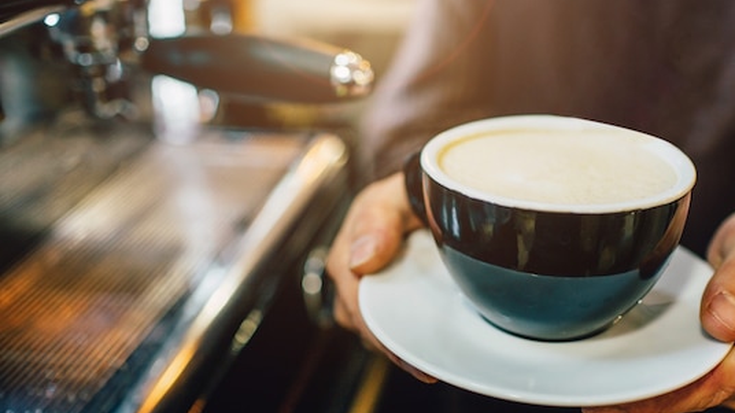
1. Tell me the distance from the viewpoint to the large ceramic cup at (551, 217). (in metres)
Approx. 0.410 metres.
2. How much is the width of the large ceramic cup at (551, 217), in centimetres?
Approx. 11.1 centimetres.
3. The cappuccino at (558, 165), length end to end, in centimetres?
Approx. 10.2 centimetres.
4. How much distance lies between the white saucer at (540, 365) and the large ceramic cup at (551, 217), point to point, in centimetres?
Approx. 6.7 centimetres.
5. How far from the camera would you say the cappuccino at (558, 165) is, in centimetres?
Approx. 46.6 centimetres.
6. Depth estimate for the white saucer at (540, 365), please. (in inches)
Approx. 17.3 inches.
